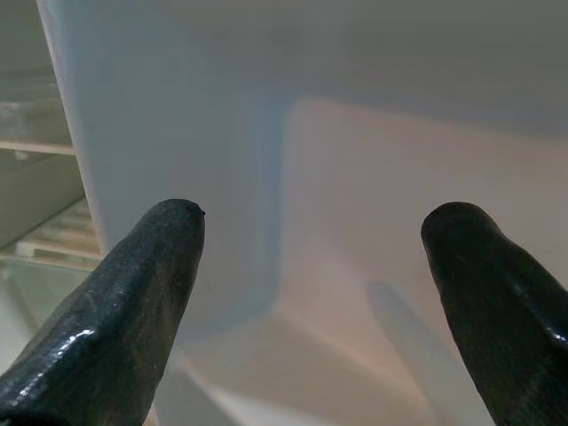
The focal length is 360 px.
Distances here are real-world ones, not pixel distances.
Determine the distance from point [145, 222] to point [311, 363]. Tell me briefly.
Looks like 0.14m.

Find the distance between point [145, 222] and the camera. Tell me briefly.
0.08m from the camera.

Say the depth of point [37, 338]. Tell me briefly.
Approximately 0.05m.

Point [83, 19] closer than point [320, 331]?
yes

how far point [320, 331] from point [37, 338]
Tell me briefly.
Estimated: 0.16m.

